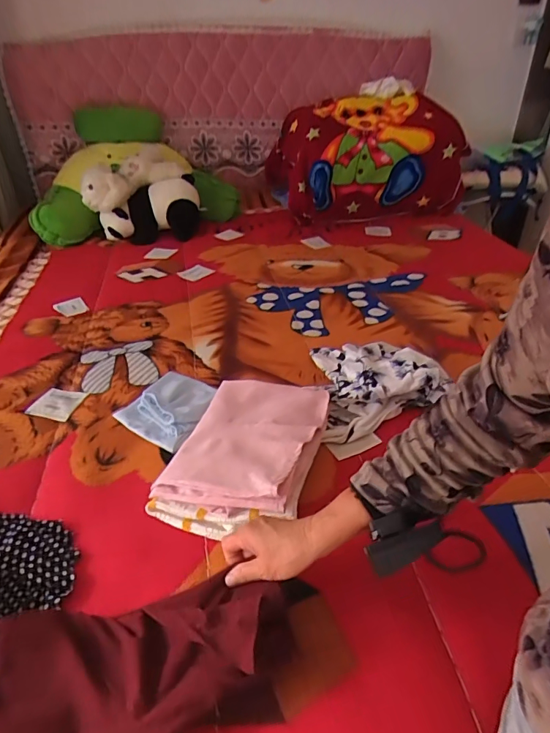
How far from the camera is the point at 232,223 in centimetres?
148.2

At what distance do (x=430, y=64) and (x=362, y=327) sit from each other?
1.288 m

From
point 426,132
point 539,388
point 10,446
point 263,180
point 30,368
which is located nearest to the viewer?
point 539,388

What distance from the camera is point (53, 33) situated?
137.5cm

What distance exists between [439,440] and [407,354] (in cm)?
35.9

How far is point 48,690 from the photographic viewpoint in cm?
40.0

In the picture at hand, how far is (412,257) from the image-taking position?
1.251m

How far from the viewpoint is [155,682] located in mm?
406

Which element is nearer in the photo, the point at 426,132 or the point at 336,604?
the point at 336,604

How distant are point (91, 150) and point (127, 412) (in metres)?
1.030

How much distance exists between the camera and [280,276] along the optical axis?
3.880 ft

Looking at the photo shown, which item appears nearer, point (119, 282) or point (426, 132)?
point (119, 282)

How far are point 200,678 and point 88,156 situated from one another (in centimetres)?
143.0

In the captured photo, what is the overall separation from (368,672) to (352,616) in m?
0.052

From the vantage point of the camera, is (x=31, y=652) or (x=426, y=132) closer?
(x=31, y=652)

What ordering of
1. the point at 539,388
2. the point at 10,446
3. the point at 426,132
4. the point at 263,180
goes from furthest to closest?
1. the point at 263,180
2. the point at 426,132
3. the point at 10,446
4. the point at 539,388

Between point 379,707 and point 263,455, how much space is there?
0.287m

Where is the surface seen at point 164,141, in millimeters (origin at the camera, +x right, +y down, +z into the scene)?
(-374, -764, 1512)

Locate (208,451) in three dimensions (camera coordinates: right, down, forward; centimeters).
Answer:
(-9.1, 11.7, 61.4)

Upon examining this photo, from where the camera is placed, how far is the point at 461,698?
41.5 centimetres

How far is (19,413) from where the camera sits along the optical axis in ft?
2.449

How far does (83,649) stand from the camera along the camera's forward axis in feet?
1.389

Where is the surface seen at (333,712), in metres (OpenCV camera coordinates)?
(0.054, 0.316, 0.407)
